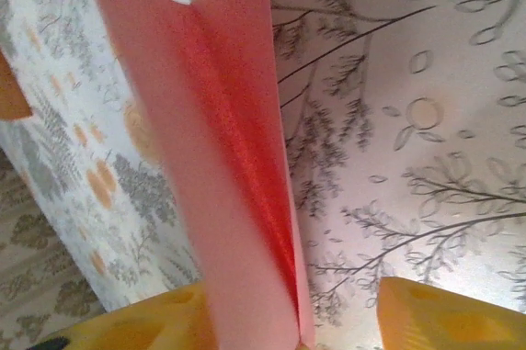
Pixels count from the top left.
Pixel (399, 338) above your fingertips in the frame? no
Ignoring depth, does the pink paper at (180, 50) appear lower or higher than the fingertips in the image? higher
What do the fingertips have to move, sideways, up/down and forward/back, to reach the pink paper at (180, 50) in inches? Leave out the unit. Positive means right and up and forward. -1.6, 2.1, 2.3
